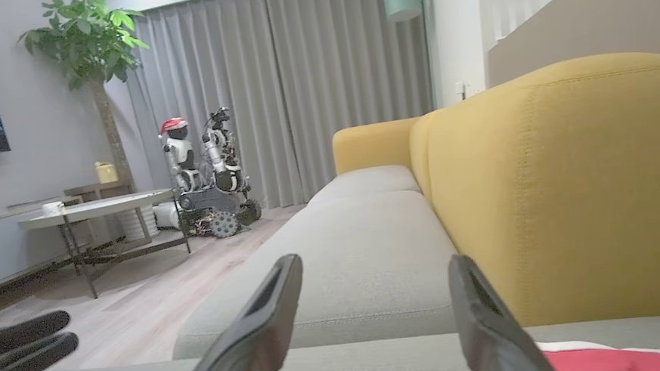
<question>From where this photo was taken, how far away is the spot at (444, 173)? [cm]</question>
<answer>Approximately 108.2 cm.</answer>
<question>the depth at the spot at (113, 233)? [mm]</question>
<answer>Approximately 3286 mm.</answer>
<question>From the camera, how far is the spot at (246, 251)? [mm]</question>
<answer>Approximately 2453 mm.</answer>
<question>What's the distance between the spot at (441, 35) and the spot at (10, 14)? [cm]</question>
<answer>Approximately 303.0 cm.</answer>
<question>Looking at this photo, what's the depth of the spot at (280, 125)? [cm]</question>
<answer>Approximately 387.4 cm.</answer>
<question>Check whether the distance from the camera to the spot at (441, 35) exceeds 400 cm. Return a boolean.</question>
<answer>False</answer>
